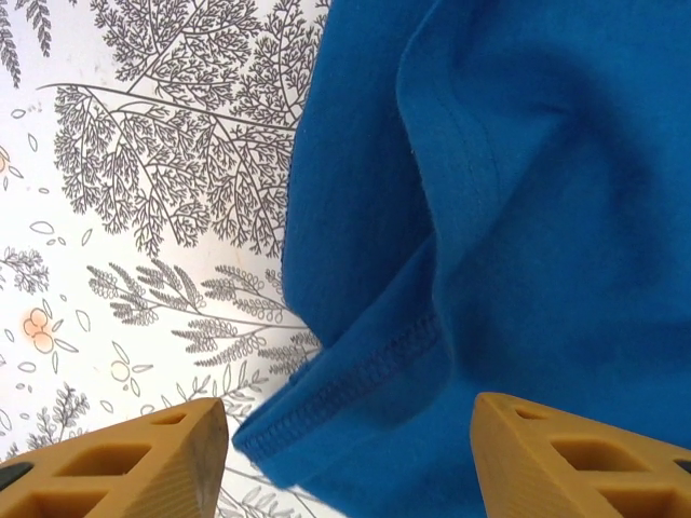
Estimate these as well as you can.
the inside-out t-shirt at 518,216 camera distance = 11.2 centimeters
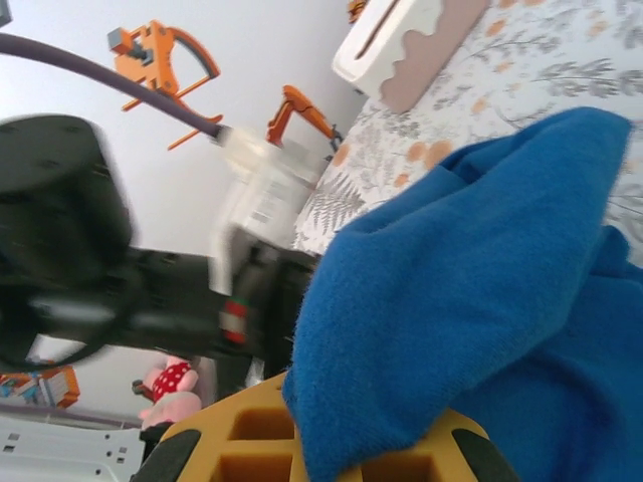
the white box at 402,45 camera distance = 47.5 centimeters
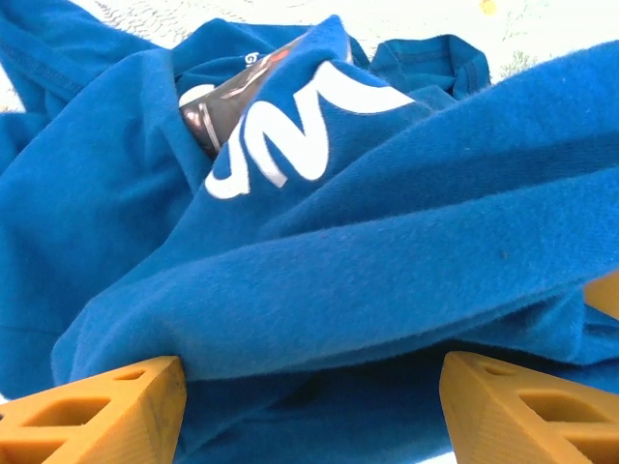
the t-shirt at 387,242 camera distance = 7.1 centimeters
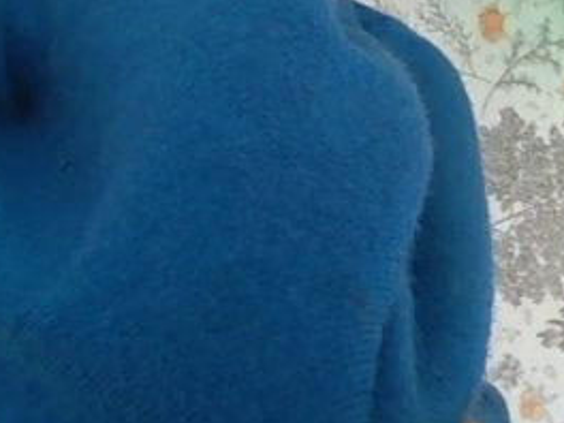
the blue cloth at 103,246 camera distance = 6.9 centimeters
